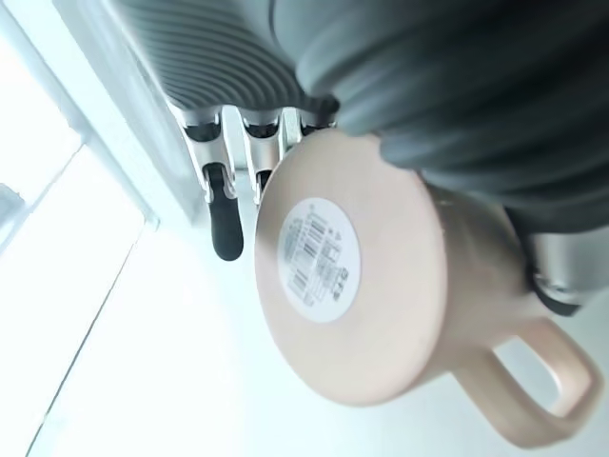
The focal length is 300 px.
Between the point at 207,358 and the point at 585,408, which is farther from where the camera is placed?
the point at 207,358

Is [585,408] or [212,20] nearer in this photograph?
[212,20]

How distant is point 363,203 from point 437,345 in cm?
4.0

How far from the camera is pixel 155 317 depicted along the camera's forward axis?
1.457 metres

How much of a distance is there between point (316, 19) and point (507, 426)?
0.115 meters

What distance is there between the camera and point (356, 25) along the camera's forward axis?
4.8 cm

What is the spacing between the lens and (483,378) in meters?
0.093

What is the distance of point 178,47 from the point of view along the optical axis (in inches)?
3.02

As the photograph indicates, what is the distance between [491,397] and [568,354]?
0.044 metres

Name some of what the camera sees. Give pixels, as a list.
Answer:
- pink mug (363,277)

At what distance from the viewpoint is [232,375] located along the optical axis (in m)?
1.165

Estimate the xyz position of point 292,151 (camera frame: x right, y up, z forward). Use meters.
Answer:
(-0.005, 0.033, 0.107)

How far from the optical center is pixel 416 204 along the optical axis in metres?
0.070

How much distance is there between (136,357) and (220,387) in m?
0.491

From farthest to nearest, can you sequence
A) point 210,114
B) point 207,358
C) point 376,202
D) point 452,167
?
point 207,358 → point 210,114 → point 376,202 → point 452,167

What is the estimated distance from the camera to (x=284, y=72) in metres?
0.081

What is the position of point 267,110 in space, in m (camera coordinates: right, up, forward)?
(-0.014, 0.046, 0.104)

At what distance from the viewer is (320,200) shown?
0.097 meters
